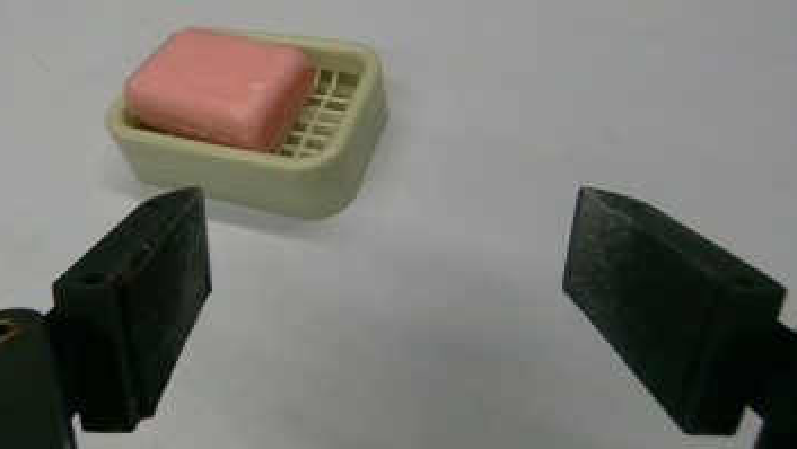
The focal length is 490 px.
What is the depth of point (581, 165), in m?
0.219
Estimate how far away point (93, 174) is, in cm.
25.5
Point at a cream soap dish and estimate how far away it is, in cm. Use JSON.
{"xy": [348, 159], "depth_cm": 20.9}
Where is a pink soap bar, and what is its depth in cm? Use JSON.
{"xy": [220, 86], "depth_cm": 21.3}
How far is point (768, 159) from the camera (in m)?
0.209
